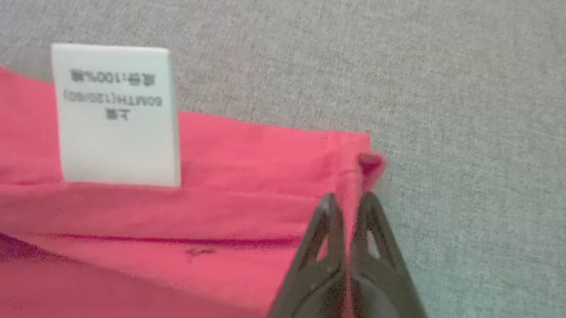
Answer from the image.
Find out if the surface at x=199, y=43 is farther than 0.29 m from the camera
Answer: nope
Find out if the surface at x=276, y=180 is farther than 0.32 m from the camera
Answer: nope
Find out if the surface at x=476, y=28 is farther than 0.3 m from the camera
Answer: nope
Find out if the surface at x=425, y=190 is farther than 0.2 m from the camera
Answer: nope
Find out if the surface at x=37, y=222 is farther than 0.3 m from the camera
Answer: nope
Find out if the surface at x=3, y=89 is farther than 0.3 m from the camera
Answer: nope
